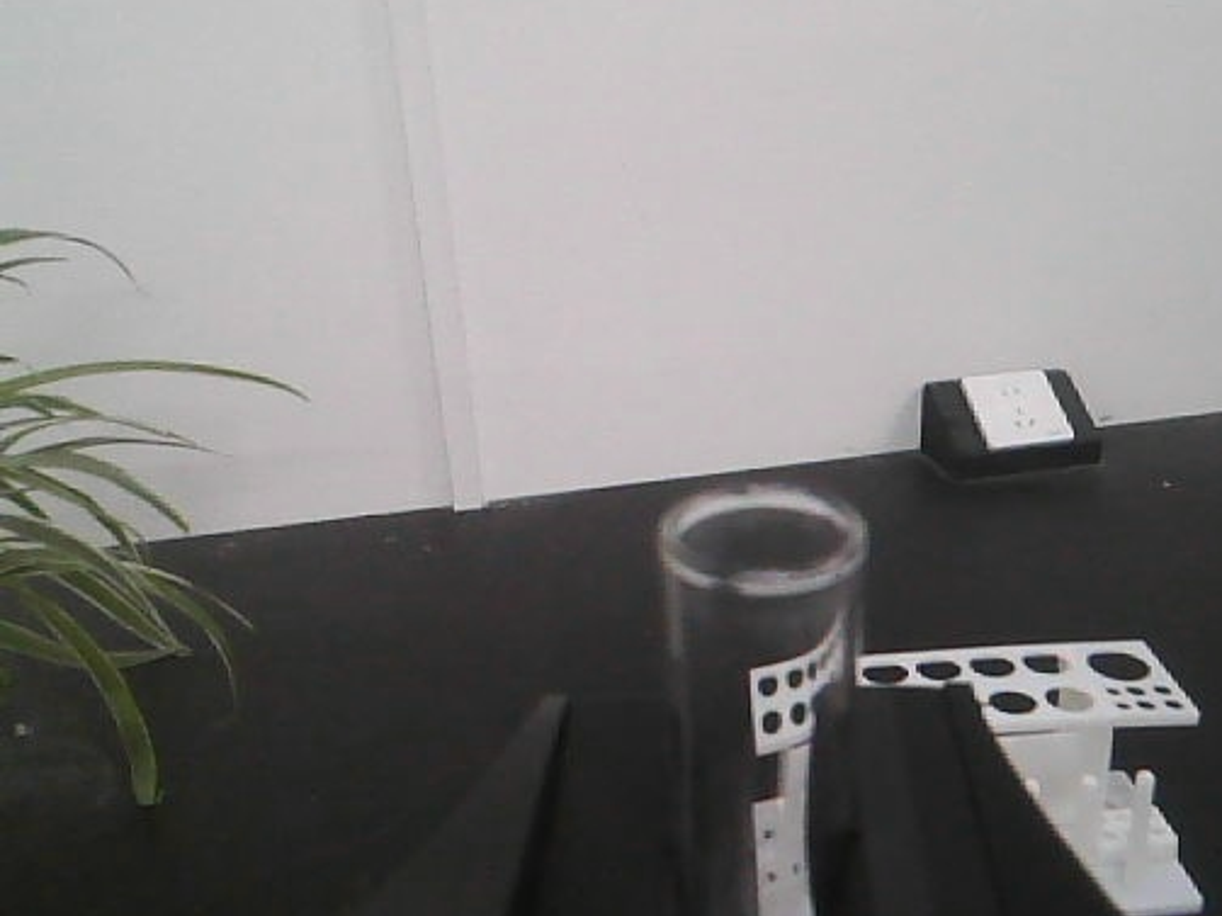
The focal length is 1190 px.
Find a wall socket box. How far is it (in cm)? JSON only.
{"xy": [1024, 421], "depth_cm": 111.2}
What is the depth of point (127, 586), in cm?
64.3
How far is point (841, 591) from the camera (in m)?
0.097
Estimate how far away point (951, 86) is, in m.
1.045
